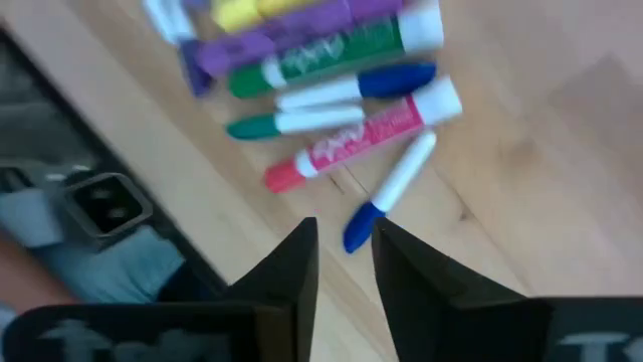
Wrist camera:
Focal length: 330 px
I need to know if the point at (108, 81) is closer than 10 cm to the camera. Nope.
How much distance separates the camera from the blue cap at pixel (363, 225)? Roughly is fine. 20 cm.
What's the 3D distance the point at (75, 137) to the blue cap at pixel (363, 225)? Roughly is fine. 24 cm.
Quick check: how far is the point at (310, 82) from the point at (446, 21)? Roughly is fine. 7 cm.
